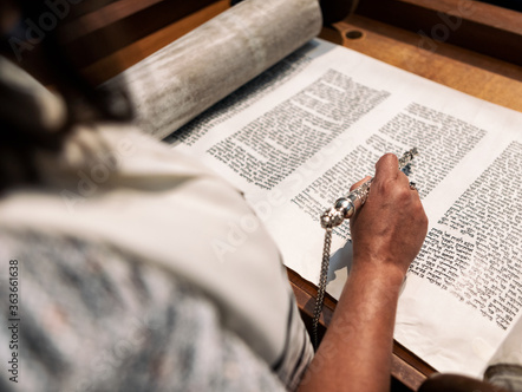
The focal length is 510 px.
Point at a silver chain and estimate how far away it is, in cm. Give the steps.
Pixel: (321, 282)
Edges: (314, 347), (330, 227)
Span in pixels = √((330 - 314)² + (347 - 227)²) = 121 px
Actual span ≈ 12.1 cm
Distance from the camera = focal length · actual span / span in pixels = 510 · 12.1 / 121 = 51.0 cm
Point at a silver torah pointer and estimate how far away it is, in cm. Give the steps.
Pixel: (357, 197)
Edges: (321, 224), (417, 149)
Span in pixels = √((417 - 321)² + (224 - 149)²) = 122 px
Actual span ≈ 11.9 cm
Distance from the camera = focal length · actual span / span in pixels = 510 · 11.9 / 122 = 49.7 cm
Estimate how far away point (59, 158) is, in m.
0.269
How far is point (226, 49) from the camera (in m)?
0.677
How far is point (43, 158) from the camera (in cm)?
26.5
